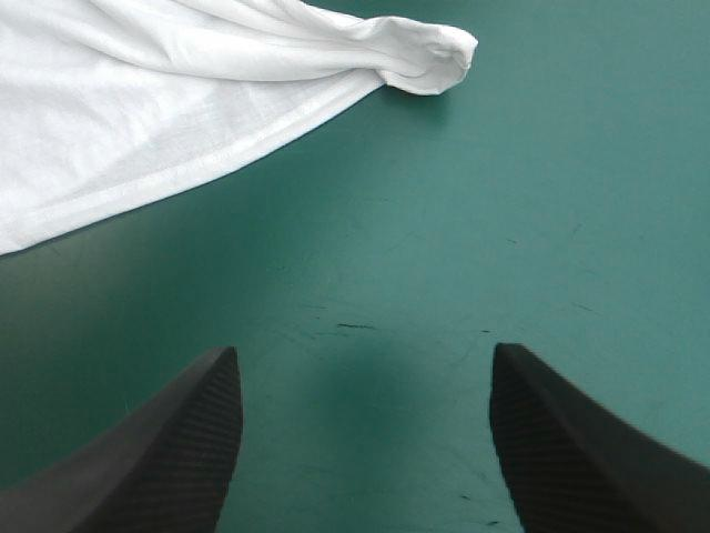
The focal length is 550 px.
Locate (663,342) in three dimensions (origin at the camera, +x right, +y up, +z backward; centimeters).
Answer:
(17.8, -5.8, -31.7)

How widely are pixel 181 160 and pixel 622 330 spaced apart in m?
0.282

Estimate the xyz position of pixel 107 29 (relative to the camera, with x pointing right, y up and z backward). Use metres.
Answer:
(-0.160, 0.137, -0.358)

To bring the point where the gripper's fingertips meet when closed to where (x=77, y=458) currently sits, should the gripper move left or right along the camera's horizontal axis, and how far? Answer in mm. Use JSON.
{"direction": "left", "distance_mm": 41}

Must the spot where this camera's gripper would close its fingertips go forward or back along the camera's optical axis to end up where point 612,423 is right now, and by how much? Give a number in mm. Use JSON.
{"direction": "back", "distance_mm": 36}

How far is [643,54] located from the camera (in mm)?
352

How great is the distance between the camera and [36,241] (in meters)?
0.329

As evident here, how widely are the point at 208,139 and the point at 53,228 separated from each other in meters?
0.105

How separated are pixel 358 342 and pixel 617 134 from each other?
204 mm

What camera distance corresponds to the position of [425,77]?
0.339 meters

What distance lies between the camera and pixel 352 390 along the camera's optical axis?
1.026 ft

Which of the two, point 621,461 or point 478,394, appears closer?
point 621,461

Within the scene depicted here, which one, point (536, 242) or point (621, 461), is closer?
point (621, 461)

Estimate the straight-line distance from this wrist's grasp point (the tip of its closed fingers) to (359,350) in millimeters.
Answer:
197

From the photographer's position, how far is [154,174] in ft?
1.111

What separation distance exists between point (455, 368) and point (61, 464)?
261mm

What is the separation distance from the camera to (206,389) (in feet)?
0.327

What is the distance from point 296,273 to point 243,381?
0.224 ft

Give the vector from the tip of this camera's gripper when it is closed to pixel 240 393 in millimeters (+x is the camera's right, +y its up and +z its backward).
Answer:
(-27, -2, -2)

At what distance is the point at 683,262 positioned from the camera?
1.070 feet

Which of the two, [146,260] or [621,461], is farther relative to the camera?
[146,260]

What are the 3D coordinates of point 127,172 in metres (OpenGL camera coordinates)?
(-0.139, 0.042, -0.339)

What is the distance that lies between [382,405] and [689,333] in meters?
0.182

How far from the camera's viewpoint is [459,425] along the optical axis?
0.309 m

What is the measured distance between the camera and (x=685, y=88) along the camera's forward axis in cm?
34.7
